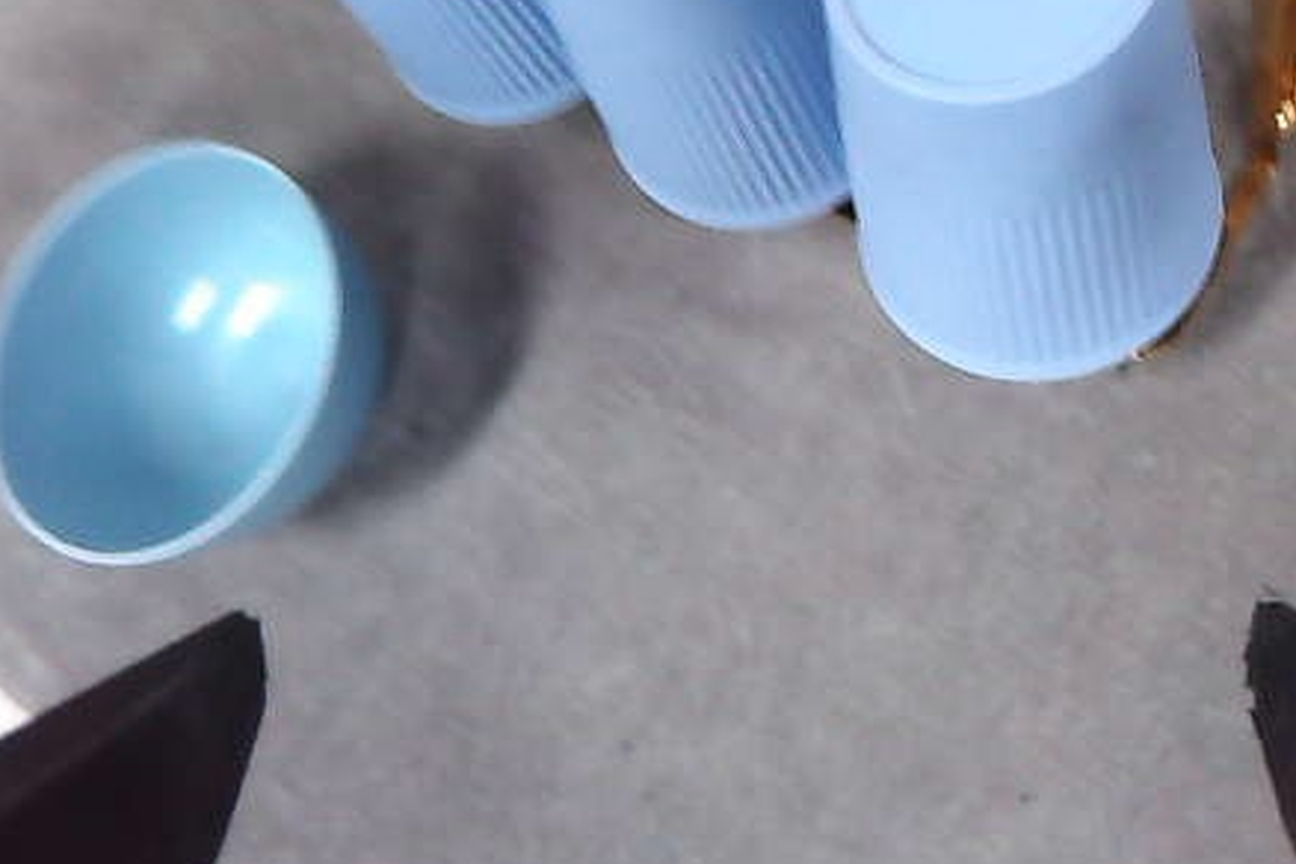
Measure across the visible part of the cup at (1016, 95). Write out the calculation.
Actual size ≈ 6.1 cm
Edge pixels: (843, 125), (1196, 66)
Size in the image = √((1196 − 843)² + (125 − 66)²) = 358 px
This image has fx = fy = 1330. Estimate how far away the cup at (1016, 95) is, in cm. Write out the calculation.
Distance from the camera = focal length × actual size ÷ size in the image = 1330 × 6.1 ÷ 358 = 22.7 cm
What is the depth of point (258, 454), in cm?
40.7
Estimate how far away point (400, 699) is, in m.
0.379
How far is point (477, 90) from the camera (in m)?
0.351
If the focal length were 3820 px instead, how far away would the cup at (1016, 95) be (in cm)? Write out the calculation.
Distance from the camera = focal length × actual size ÷ size in the image = 3820 × 6.1 ÷ 358 = 65.1 cm
